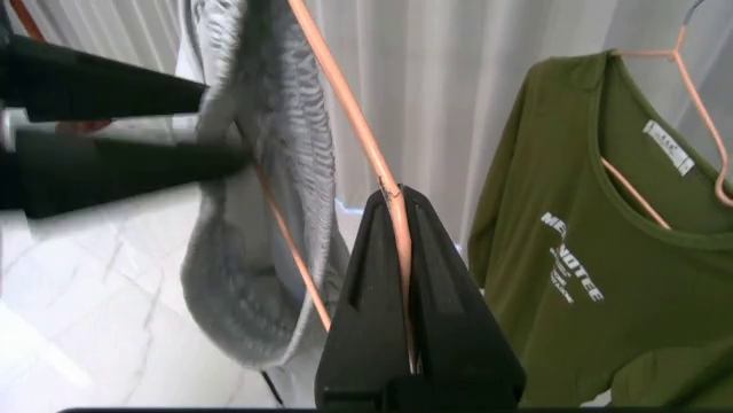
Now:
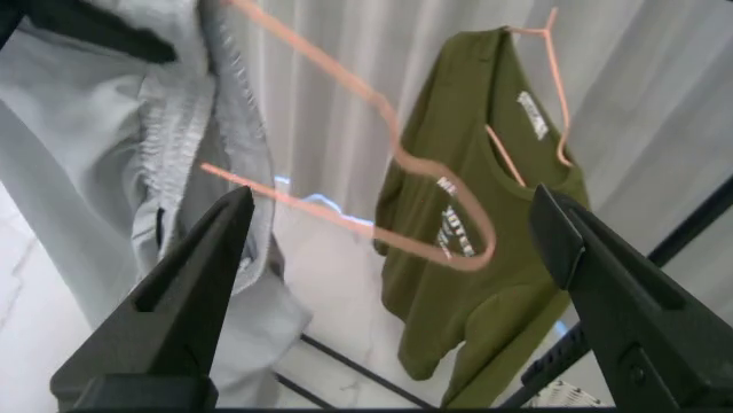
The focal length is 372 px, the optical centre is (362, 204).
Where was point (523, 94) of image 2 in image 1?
[650, 123]
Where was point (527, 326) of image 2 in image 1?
[697, 393]
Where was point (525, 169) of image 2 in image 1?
[665, 208]
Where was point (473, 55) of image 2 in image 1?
[572, 83]
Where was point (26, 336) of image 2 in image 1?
[158, 386]
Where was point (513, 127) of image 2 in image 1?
[639, 160]
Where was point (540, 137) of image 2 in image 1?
[683, 171]
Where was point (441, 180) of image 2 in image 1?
[545, 216]
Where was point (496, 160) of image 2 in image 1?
[621, 197]
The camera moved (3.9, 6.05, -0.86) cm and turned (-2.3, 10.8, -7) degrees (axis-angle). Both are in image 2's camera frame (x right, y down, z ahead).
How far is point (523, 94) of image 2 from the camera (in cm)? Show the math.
Match in image 1: (650, 123)
Lens distortion: small
Corrected for the turn = (650, 123) rotated by (2.3, -10.8, 7) degrees = (560, 146)
Disparity in y = 146 - 94 = 52 px
Pixels from centre = 146 - 204 = -58 px
Depth = (focal length * move down - pixels from centre * move ahead) / disparity = (372 * 6.05 - (-58) * (-0.86)) / 52 = (2250.6 - 49.88) / 52 = 2200.72 / 52 = 42.3 cm
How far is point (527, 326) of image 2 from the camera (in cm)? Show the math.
Match in image 1: (697, 393)
Lens distortion: too large to triangulate
Depth by eye ~ 41.2 cm
